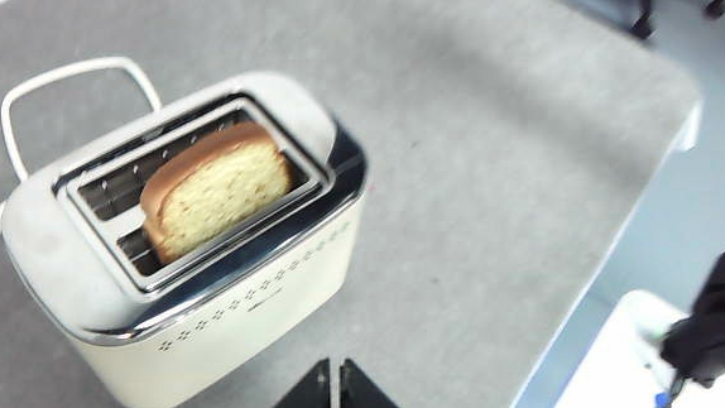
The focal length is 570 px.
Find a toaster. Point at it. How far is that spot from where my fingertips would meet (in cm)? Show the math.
Where the fingertips would meet: at (335, 377), depth ≈ 13.3 cm
Toaster: at (158, 330), depth ≈ 35.9 cm
Ahead = object depth - fingertip depth = 35.9 - 13.3 = 22.6 cm
Right of the fingertips ≈ -11.0 cm
Down from the fingertips ≈ 1.6 cm
Distance = √(ahead² + right² + down²) = √(22.6² + (-11.0)² + 1.6²) = 25.2 cm
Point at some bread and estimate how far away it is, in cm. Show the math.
Pixel: (231, 173)
Edge pixels: (144, 226), (275, 147)
Apparent span = √((275 - 144)² + (226 - 147)²) = 153 px
True span ≈ 9.9 cm
Distance from the camera = focal length × true span / apparent span = 570 × 9.9 / 153 = 36.9 cm
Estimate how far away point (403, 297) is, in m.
0.587
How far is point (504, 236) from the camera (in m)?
0.639
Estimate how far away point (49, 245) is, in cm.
37.0
